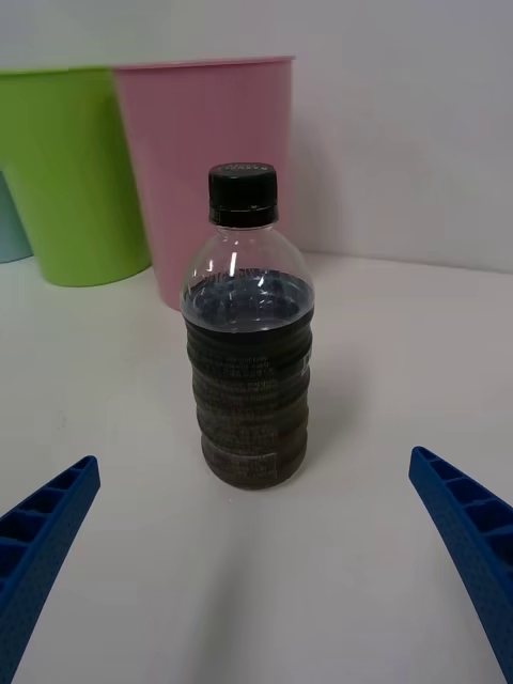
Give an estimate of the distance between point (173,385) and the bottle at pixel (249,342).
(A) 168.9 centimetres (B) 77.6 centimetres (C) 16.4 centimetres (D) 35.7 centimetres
C
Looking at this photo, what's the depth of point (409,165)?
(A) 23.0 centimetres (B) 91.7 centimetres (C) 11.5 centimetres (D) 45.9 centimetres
D
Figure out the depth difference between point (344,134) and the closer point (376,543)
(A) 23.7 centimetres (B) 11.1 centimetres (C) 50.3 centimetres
A
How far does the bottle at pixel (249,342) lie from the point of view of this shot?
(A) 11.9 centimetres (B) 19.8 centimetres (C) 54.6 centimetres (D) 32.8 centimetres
B
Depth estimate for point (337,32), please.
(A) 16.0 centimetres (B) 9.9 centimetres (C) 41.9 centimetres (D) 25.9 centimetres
C
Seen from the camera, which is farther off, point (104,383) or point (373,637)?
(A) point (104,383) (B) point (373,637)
A
